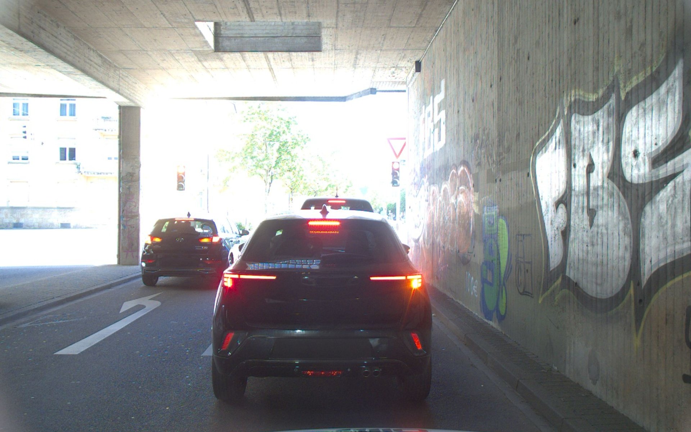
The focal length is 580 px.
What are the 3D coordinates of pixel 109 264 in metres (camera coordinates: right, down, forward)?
(-6.89, 1.41, 16.55)

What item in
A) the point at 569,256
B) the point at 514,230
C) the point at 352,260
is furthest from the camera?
the point at 514,230

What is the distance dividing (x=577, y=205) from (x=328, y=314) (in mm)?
2519

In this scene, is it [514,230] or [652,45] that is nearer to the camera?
[652,45]

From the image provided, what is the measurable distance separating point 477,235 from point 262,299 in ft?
16.5

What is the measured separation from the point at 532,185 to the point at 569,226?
3.44 feet

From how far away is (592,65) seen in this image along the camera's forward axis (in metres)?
4.90

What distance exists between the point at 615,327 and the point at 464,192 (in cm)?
499

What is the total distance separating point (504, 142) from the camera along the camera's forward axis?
726 cm

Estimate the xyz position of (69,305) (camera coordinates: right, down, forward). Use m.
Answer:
(-4.51, 1.43, 9.33)

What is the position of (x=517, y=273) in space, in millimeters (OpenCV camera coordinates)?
(1952, 685, 6832)

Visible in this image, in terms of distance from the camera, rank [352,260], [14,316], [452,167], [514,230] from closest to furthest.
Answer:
[352,260] → [514,230] → [14,316] → [452,167]

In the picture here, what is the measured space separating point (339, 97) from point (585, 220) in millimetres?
13266

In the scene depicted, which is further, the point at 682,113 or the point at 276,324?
the point at 276,324

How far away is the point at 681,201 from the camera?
12.1ft

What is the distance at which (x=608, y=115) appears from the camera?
15.2 feet

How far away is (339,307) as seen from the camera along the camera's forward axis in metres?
4.17

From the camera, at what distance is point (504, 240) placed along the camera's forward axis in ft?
23.9

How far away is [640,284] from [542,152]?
2.19 meters

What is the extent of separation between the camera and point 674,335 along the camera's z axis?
3.73 m

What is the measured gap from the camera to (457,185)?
9953mm

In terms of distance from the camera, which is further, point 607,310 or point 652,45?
point 607,310

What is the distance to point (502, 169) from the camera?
7.37 meters
